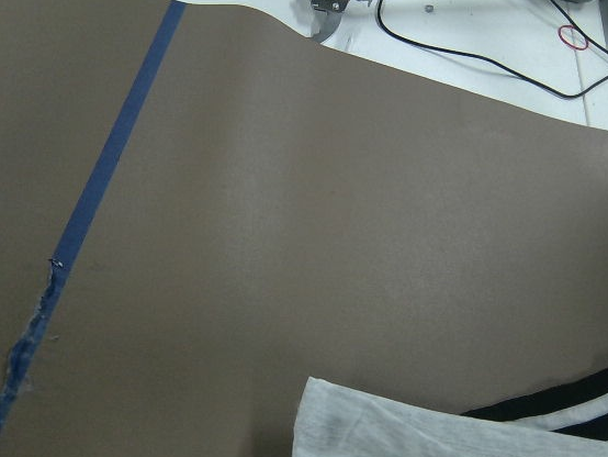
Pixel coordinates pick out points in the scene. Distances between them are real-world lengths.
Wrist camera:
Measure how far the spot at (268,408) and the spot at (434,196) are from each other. Looks like 0.162 meters.
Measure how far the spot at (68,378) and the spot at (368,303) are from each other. Looks like 0.144 meters.
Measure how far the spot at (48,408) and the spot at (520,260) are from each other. Looks like 0.257 meters.
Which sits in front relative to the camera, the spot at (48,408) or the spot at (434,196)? The spot at (48,408) is closest.
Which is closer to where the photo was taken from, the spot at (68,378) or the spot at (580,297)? The spot at (68,378) is closer to the camera.
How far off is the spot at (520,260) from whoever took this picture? Around 0.302 meters.
